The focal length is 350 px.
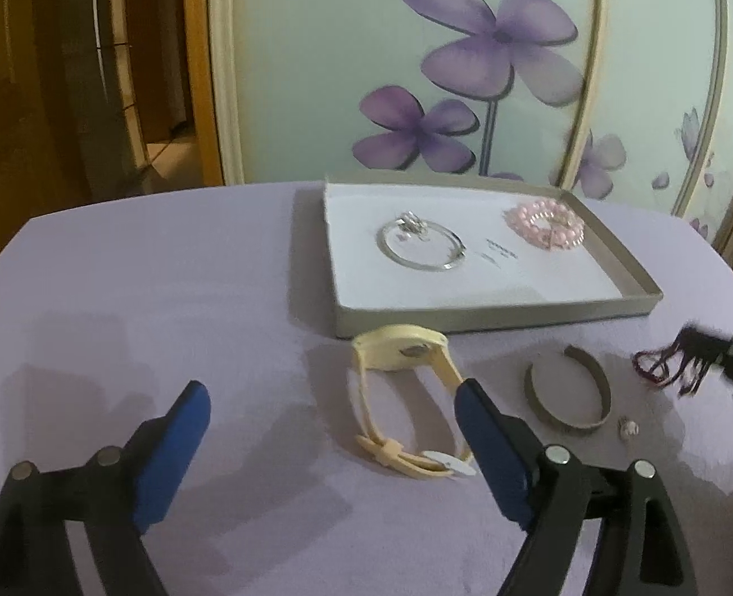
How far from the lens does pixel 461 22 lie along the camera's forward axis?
49.1 centimetres

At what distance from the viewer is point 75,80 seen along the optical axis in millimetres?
1001

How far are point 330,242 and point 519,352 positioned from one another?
5.93 inches

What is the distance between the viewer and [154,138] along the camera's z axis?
7.859ft

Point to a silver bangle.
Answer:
(419, 246)

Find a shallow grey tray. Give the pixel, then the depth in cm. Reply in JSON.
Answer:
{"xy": [503, 316], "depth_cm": 20.7}

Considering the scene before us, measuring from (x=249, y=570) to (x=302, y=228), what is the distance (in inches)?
10.01

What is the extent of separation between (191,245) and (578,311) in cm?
30.8

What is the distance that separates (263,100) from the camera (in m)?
0.554

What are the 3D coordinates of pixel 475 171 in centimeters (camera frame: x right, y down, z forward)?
(25.8, -29.1, 73.6)

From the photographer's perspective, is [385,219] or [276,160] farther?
[276,160]

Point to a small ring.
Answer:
(627, 427)

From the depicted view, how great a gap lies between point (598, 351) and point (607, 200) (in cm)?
99.0

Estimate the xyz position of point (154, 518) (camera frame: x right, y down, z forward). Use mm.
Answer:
(-48, 52, 57)

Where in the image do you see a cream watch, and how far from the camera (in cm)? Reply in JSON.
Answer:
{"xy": [408, 406], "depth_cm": 17.6}

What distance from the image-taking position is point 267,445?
0.498ft

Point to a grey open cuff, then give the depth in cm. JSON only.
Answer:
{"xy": [568, 394], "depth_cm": 18.5}

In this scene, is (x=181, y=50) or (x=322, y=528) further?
(x=181, y=50)

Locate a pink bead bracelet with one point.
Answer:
(545, 224)

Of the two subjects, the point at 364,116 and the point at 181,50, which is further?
the point at 181,50

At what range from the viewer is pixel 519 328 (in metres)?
0.224

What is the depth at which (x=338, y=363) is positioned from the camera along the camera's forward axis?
19.2cm

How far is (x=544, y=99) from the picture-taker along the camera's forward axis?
2.038 ft
